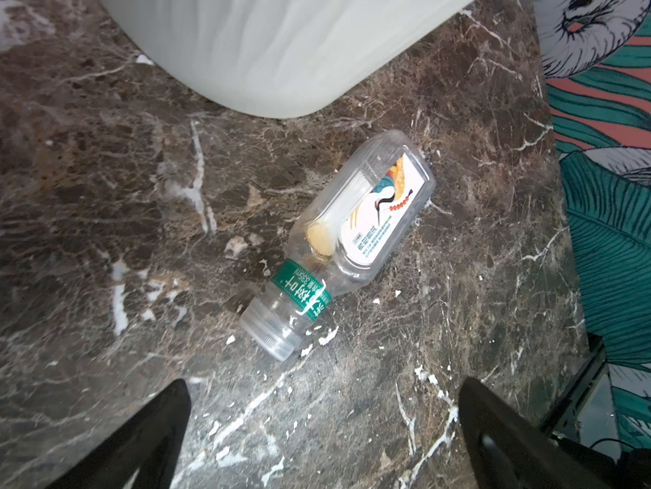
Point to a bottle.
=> [345, 236]
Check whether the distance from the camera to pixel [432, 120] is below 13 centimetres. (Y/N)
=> N.
